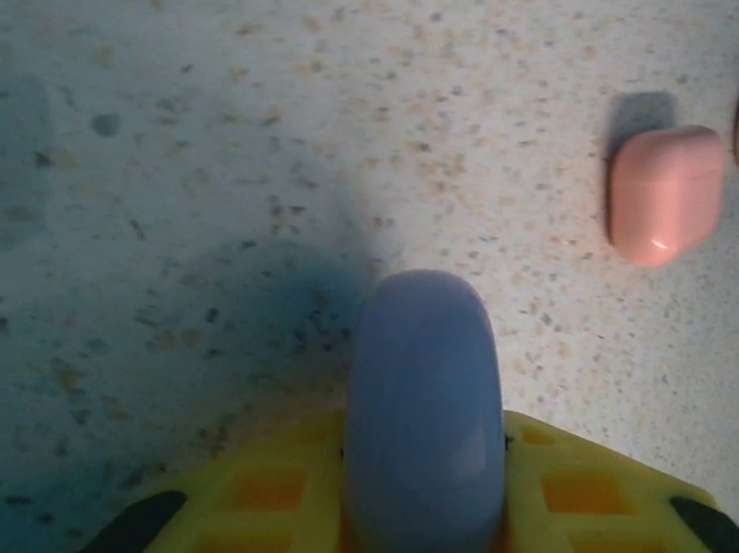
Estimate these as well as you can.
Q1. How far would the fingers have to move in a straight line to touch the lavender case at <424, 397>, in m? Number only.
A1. 0.035

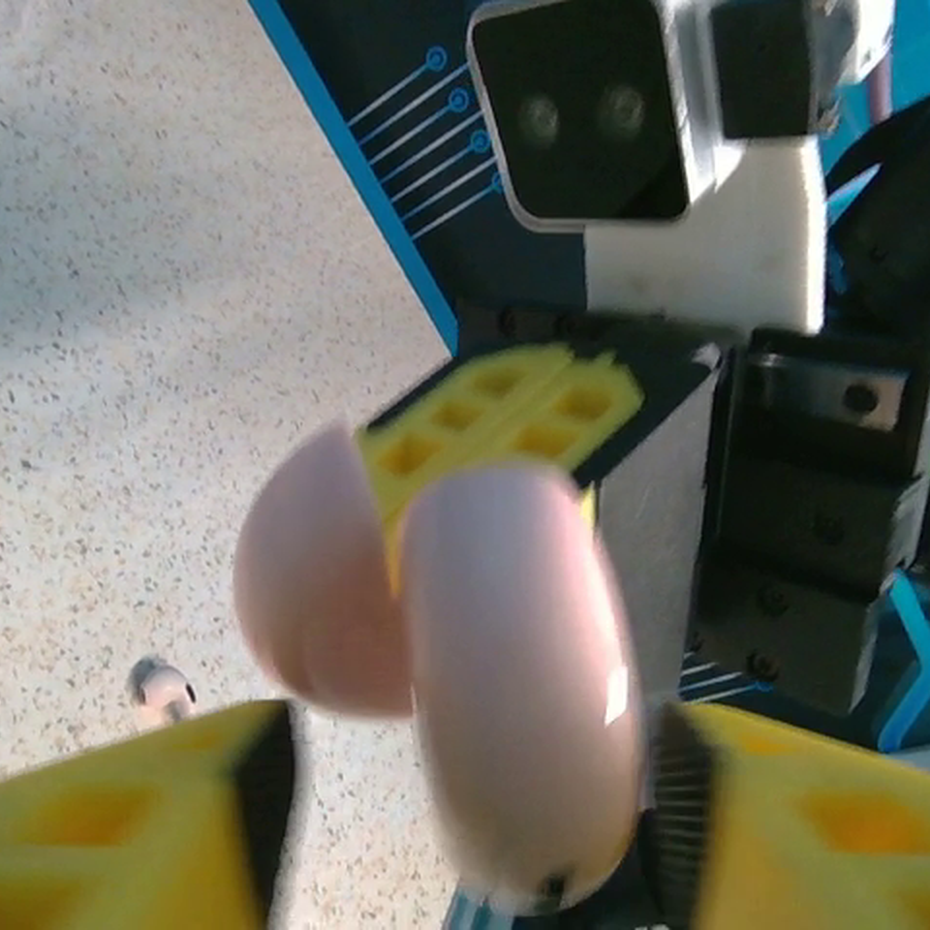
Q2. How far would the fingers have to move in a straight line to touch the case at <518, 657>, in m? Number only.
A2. 0.024

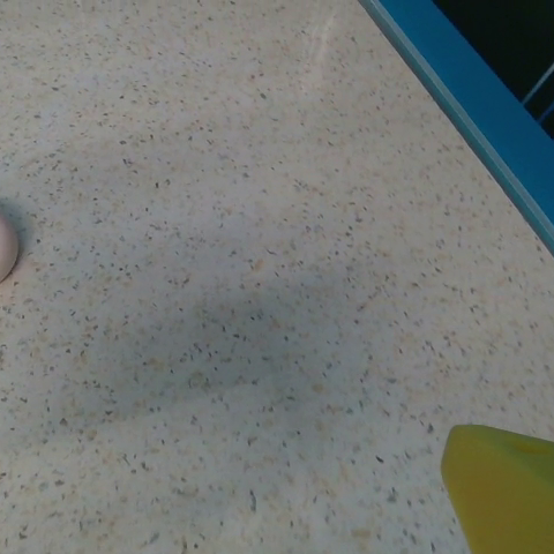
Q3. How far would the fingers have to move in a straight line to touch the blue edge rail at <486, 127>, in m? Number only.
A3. 0.312

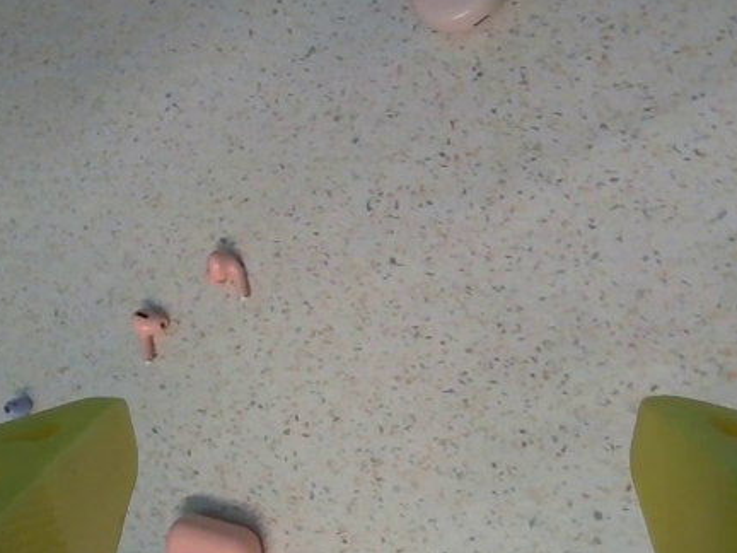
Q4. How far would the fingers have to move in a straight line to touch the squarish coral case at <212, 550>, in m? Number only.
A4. 0.310

